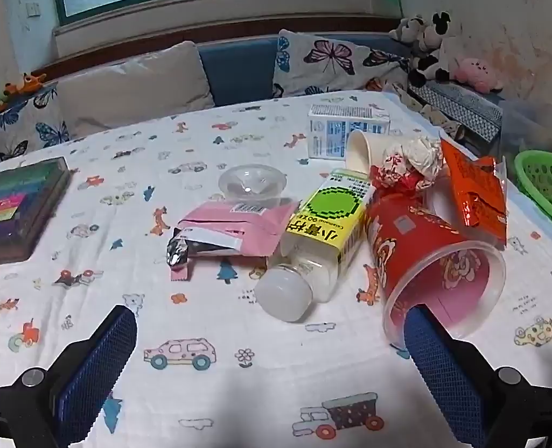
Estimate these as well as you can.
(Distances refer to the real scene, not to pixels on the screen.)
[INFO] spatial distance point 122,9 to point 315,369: 84 inches
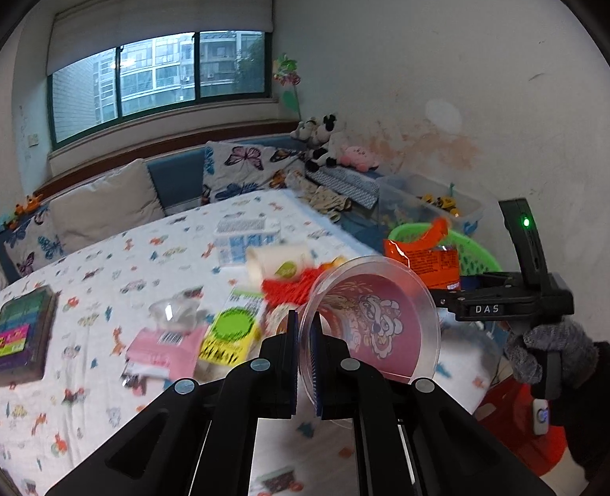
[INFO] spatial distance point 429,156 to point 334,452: 48 inches
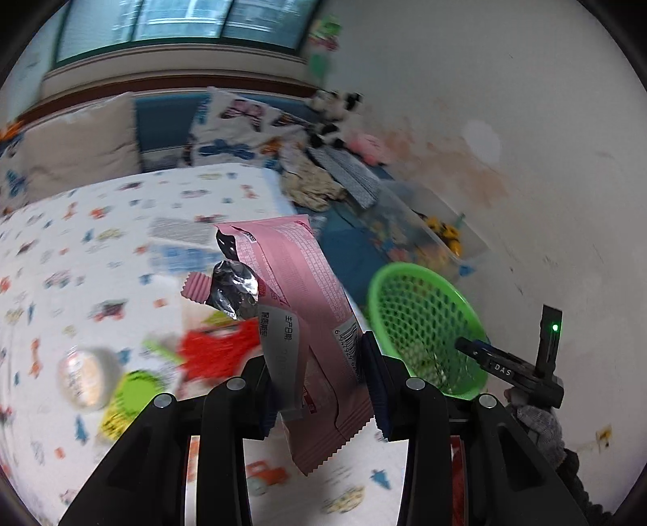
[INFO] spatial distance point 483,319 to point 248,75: 74 inches
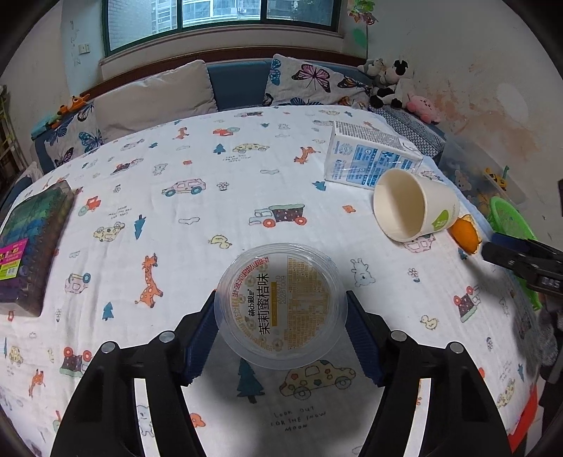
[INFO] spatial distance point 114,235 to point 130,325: 4 inches
